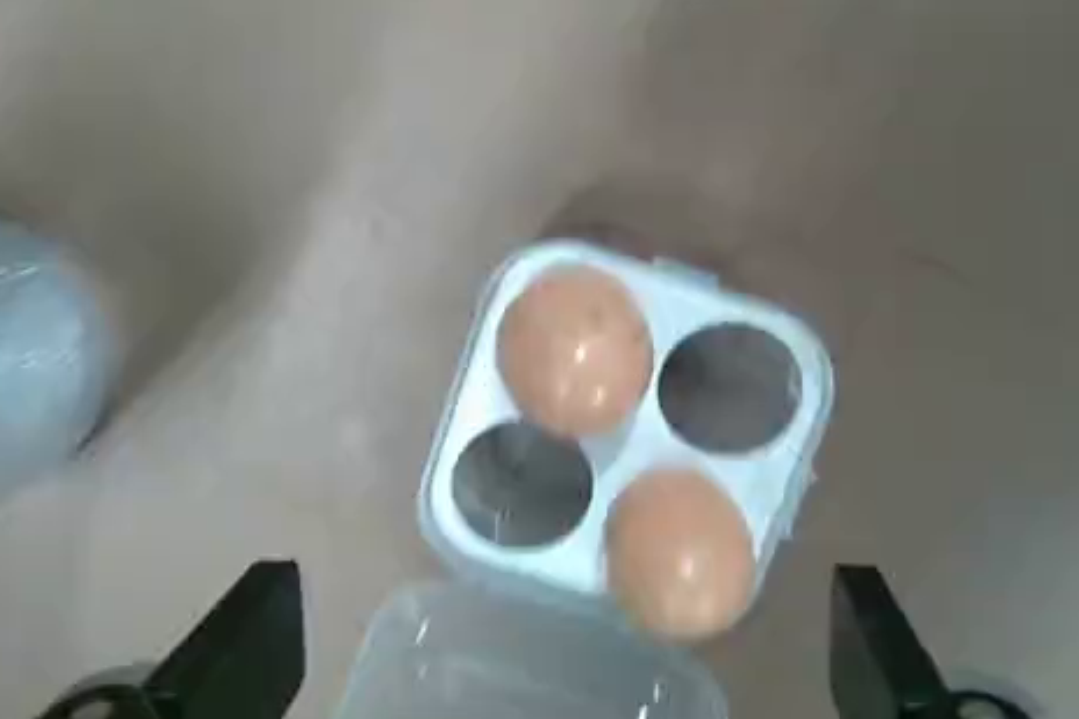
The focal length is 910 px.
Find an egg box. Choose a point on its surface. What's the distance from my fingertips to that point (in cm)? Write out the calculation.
Where the fingertips would meet: pixel (572, 580), depth ≈ 15.6 cm
Egg box: pixel (515, 496), depth ≈ 27.3 cm
Ahead = object depth − fingertip depth = 27.3 − 15.6 = 11.7 cm
Right of the fingertips ≈ -2.3 cm
Down from the fingertips ≈ 1.3 cm
Straight-line distance = √(ahead² + right² + down²) = √(11.7² + (-2.3)² + 1.3²) = 12.0 cm
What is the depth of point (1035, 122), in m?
0.28
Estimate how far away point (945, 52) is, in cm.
27.2
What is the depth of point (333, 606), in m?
0.30
